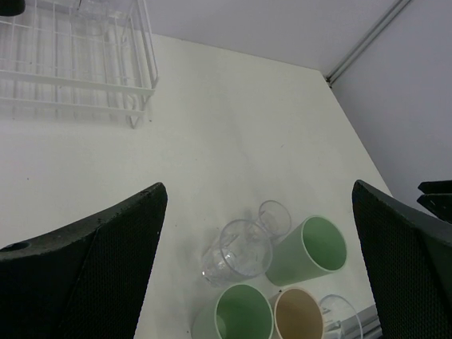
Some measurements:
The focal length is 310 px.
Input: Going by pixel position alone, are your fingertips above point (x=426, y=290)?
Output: yes
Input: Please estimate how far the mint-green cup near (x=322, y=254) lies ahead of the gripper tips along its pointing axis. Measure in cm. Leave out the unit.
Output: 10.9
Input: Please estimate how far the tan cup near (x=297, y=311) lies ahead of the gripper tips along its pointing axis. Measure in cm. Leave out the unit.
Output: 2.1
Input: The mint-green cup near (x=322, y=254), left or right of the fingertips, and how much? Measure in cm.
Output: right 10.3
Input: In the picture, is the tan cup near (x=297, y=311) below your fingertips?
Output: yes
